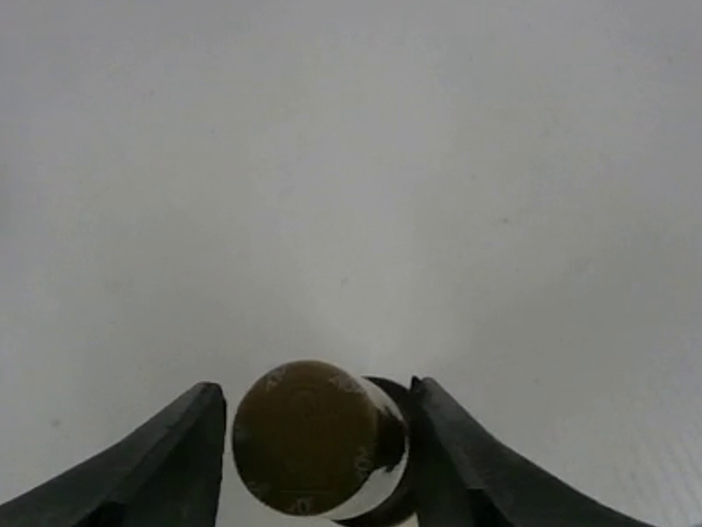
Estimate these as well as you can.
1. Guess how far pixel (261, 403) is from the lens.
4.8 in
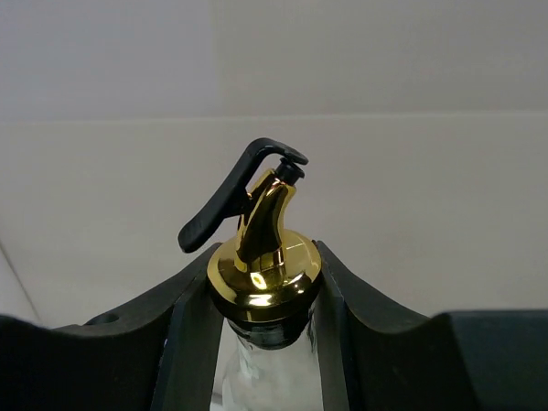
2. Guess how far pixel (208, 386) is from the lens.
4.1 in
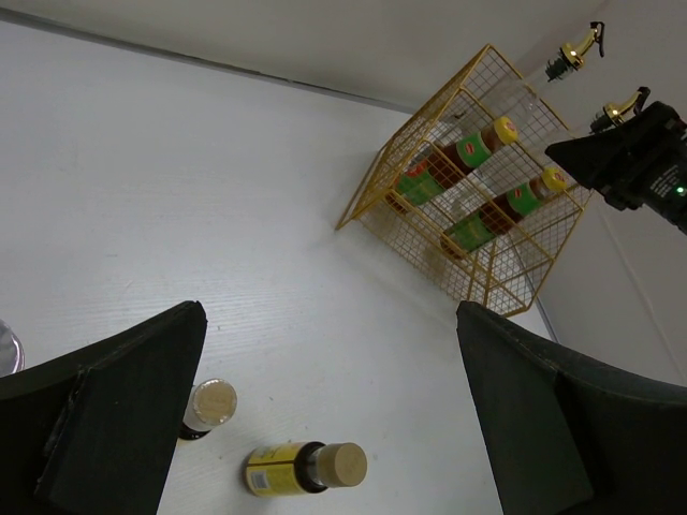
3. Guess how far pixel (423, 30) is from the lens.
26.5 in
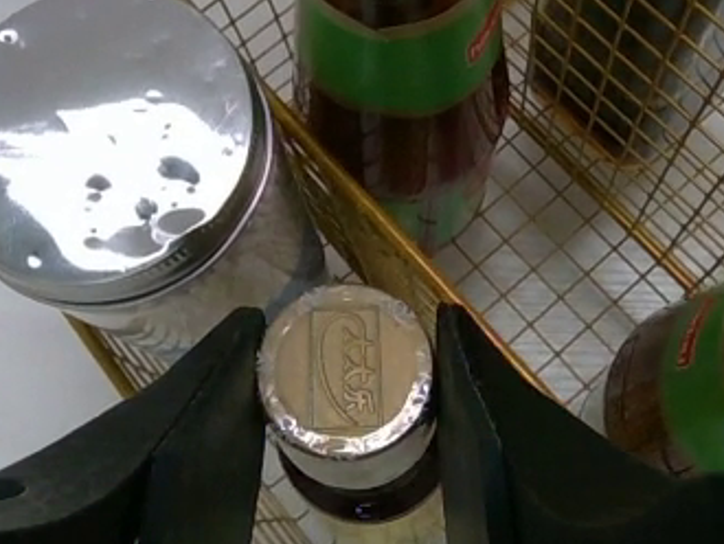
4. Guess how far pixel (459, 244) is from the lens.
12.8 in
